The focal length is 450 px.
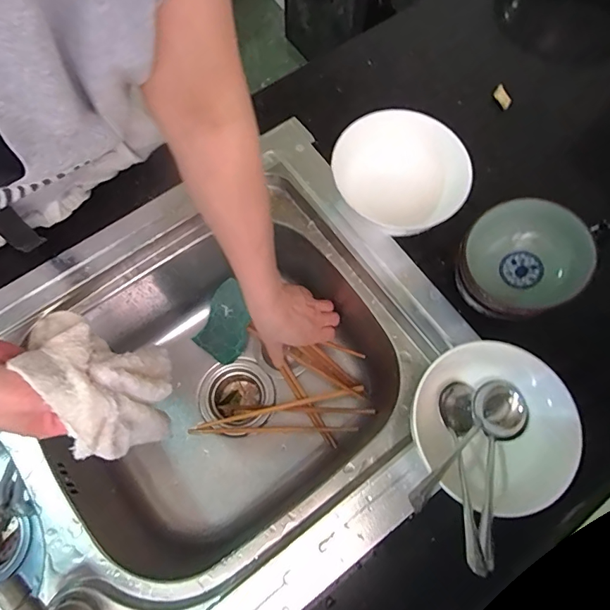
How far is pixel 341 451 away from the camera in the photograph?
618 millimetres

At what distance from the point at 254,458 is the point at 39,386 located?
337 millimetres

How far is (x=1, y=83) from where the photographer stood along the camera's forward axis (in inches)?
9.40

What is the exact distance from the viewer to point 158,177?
0.563 metres

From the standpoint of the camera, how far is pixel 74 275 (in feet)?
1.650

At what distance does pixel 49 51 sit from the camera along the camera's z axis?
228 mm

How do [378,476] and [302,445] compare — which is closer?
[378,476]

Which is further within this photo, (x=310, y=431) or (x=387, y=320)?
(x=310, y=431)

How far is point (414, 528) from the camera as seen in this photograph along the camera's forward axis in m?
0.435

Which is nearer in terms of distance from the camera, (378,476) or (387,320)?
(378,476)

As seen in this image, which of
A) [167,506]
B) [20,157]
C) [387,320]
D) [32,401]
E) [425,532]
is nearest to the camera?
[20,157]

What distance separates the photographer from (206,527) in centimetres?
56.4

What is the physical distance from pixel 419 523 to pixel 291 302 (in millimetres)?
272

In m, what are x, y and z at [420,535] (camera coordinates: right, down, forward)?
(0.112, 0.224, 0.432)

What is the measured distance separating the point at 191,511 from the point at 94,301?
29.3 cm

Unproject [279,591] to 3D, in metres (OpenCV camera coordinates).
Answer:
(-0.023, 0.261, 0.406)

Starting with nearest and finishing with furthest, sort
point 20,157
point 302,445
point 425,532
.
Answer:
point 20,157
point 425,532
point 302,445

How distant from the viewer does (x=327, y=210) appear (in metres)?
0.541

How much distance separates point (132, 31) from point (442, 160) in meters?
0.367

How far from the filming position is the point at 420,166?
0.512 m

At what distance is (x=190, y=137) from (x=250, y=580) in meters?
0.396

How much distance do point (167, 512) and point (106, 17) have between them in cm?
53.6

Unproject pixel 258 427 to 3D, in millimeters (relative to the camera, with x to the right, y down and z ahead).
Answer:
(-65, 169, 616)
